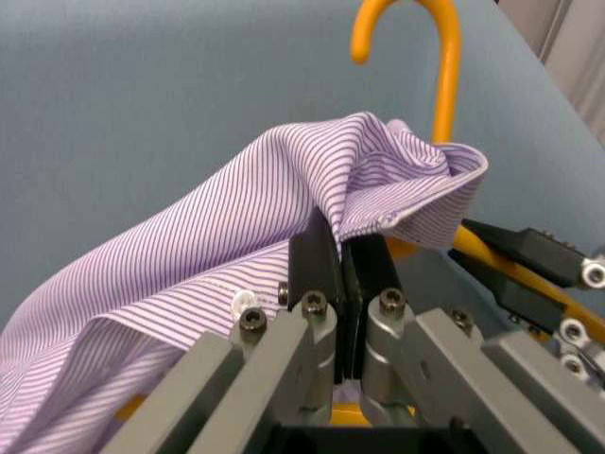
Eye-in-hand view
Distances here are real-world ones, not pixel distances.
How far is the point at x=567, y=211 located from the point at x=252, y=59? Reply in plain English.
Around 45.5 cm.
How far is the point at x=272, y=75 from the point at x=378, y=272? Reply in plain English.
Looks like 41.9 cm.
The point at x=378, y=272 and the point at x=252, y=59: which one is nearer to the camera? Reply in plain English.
The point at x=378, y=272 is nearer.
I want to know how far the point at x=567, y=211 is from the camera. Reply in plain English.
About 40.3 cm.
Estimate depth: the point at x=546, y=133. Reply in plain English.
41.9 cm or so.
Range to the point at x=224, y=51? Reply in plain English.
That's 43.8 cm.
